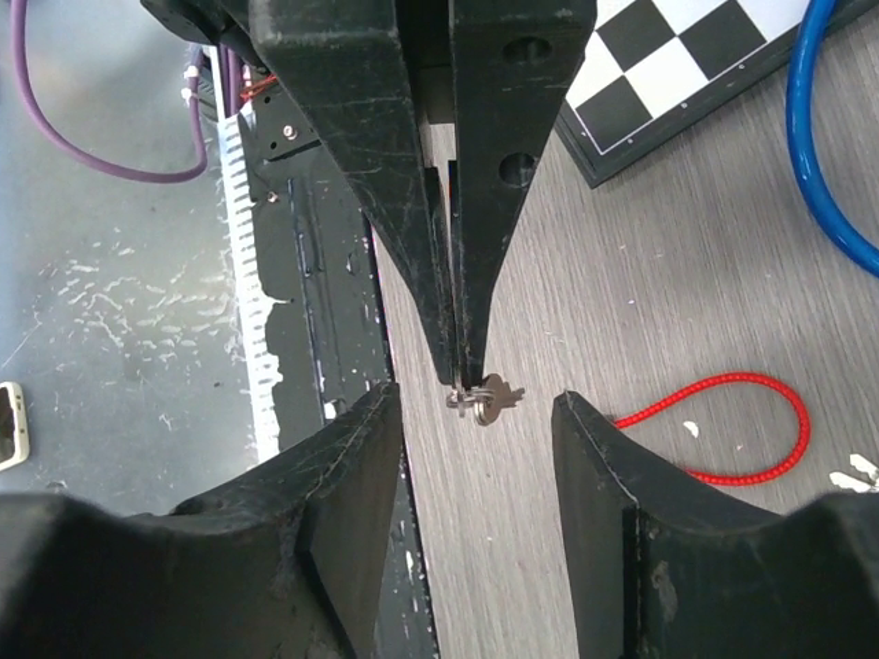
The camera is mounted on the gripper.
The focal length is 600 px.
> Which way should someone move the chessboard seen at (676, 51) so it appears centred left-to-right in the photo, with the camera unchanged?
left
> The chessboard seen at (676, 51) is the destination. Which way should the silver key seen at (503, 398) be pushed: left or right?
right
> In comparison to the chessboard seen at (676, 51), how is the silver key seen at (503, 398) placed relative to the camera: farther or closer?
closer
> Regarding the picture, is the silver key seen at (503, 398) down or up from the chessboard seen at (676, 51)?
down
